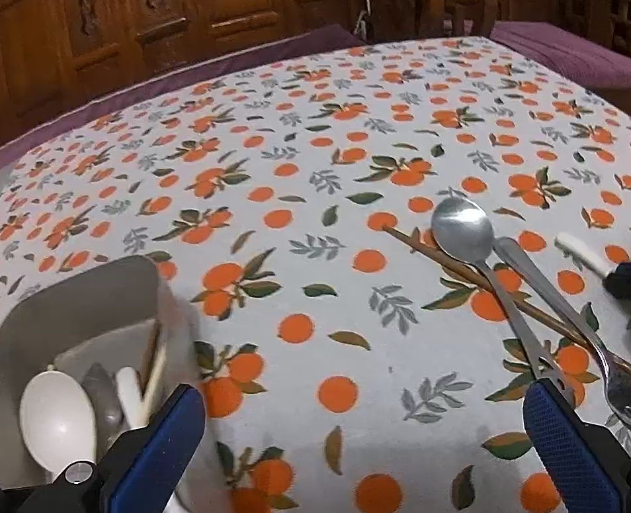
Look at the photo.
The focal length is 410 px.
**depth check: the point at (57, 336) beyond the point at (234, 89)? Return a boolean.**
False

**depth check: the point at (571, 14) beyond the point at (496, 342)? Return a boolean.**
True

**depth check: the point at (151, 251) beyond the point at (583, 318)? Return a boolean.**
True

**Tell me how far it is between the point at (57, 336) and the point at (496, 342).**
About 275 millimeters apart.

